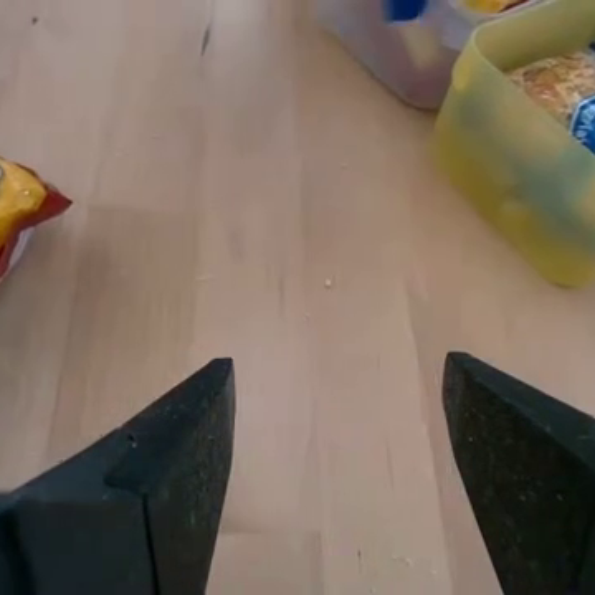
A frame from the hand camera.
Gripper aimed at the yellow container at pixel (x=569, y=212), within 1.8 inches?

No

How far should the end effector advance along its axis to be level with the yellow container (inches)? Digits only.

5.4

